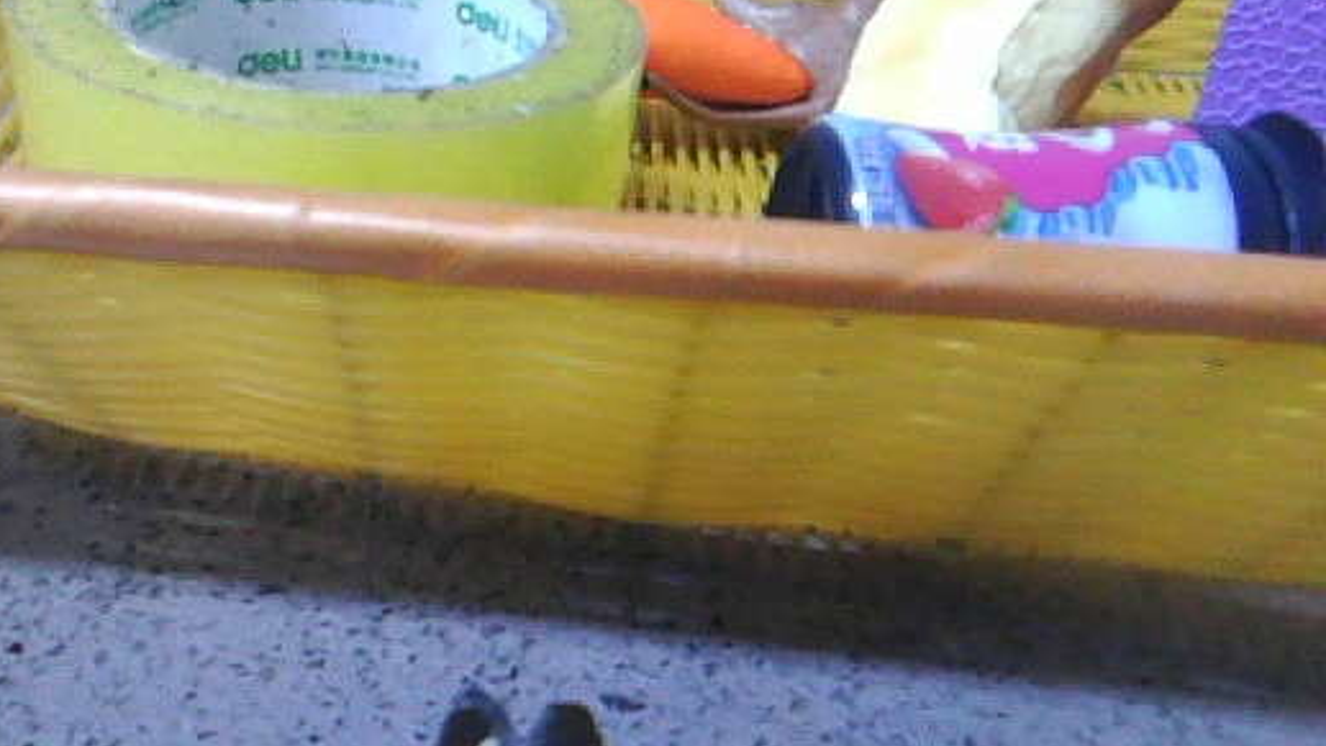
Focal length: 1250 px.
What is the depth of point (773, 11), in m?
0.32
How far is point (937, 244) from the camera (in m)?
0.13
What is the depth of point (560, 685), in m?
0.18
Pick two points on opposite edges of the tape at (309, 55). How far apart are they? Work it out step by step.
Actual size ≈ 10.2 cm
Edges: (9, 30), (638, 73)
Apparent size = √((638 - 9)² + (73 - 30)²) = 630 px
